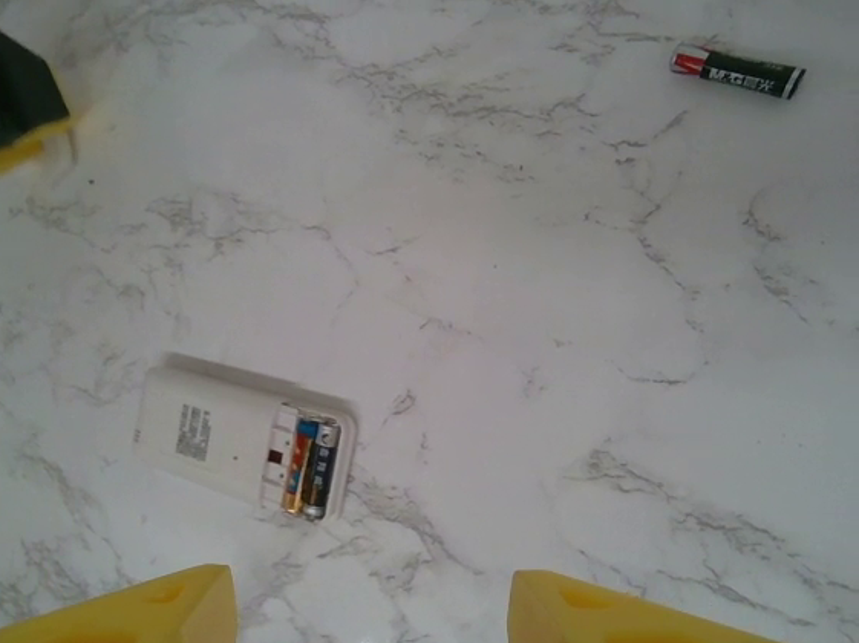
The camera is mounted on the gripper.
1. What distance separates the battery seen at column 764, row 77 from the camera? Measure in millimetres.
approx. 205mm
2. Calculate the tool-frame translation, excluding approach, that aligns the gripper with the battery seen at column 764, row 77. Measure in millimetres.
right 133mm; up 76mm
